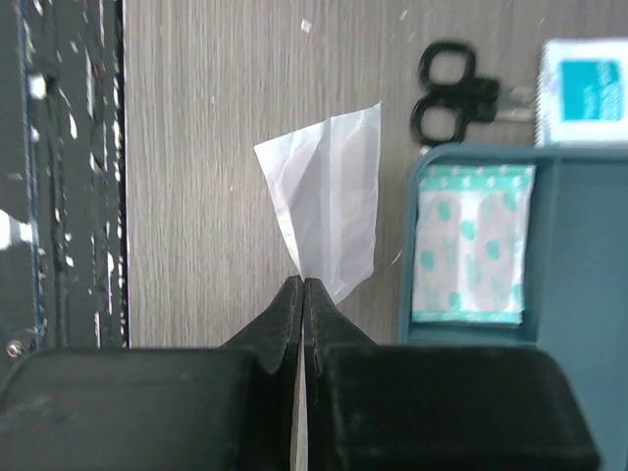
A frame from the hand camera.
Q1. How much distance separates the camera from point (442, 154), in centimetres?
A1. Maybe 20.7 centimetres.

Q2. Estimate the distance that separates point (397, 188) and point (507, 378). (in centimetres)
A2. approx 21.1 centimetres

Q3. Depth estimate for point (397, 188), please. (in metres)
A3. Roughly 0.236 metres from the viewpoint.

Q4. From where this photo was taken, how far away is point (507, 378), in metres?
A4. It's about 0.033 metres away.

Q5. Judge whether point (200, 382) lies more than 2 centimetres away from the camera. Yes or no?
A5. Yes

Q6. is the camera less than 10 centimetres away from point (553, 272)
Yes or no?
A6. No

